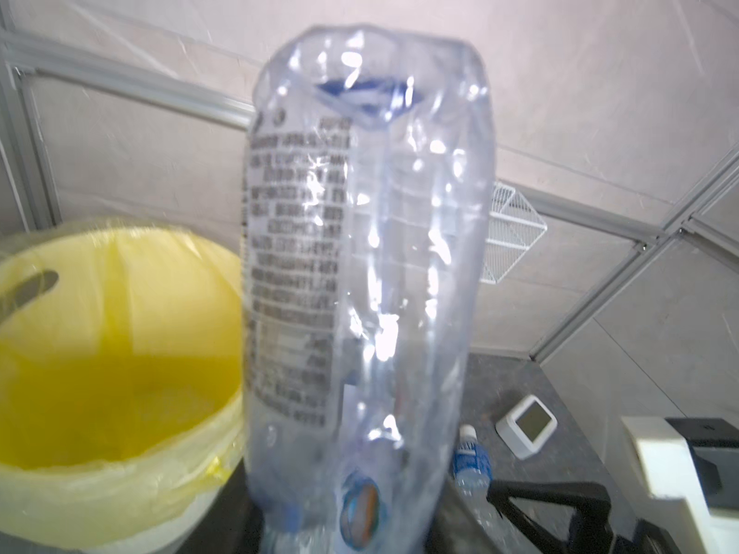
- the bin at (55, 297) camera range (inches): 12.4
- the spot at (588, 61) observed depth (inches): 19.9
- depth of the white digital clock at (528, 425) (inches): 28.1
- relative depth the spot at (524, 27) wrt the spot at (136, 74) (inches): 3.2
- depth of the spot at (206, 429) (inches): 9.1
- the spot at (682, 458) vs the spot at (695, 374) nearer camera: spot at (682, 458)
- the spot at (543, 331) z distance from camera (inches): 37.5
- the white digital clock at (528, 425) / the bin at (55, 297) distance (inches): 33.0
